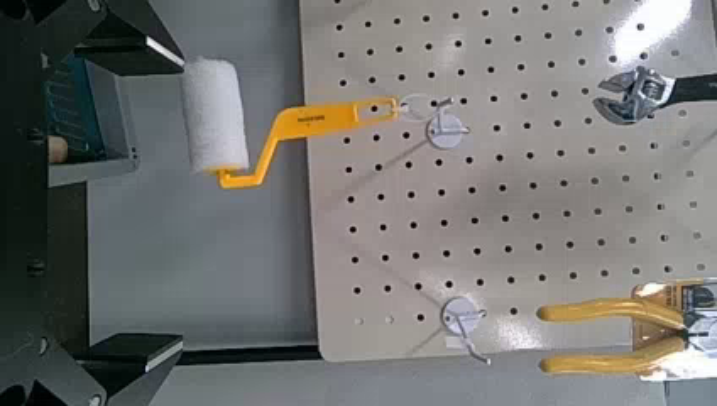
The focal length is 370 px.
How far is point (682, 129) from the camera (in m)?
0.341
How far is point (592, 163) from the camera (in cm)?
34.3
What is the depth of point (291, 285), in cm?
38.4
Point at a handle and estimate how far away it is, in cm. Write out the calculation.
Location: (641, 361)
Opposite edges: (546, 373), (681, 351)
Apparent size = sqrt((681 - 546)**2 + (373 - 351)**2) = 137 px
Actual size ~ 9.3 cm
Depth = focal length * actual size / apparent size = 370 * 9.3 / 137 = 25.1 cm
